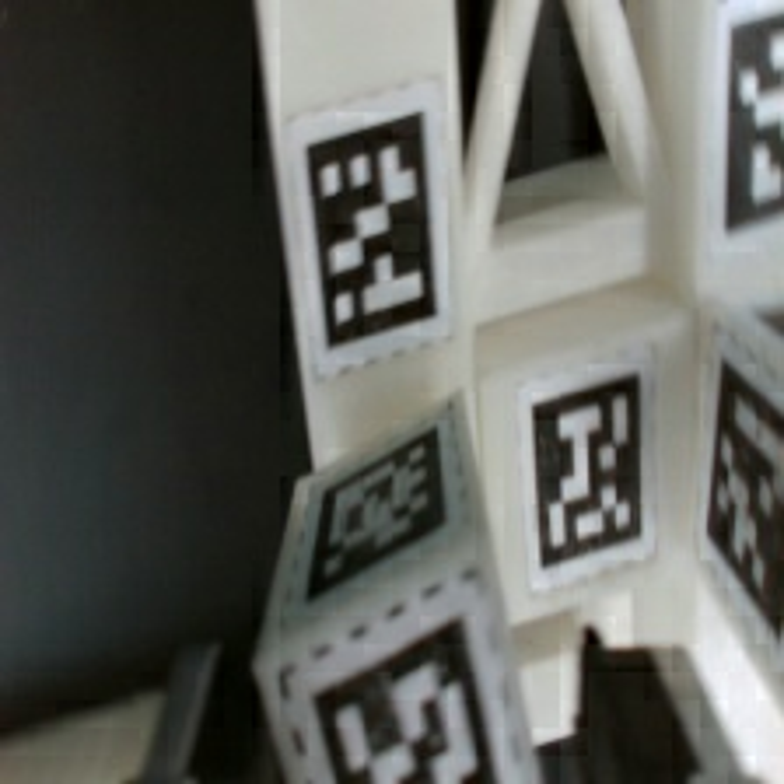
the square black-and-white marker tag at pixel (369, 229) or the block at pixel (386, 656) in front - the block
the square black-and-white marker tag at pixel (369, 229) est. width - 2.6 cm
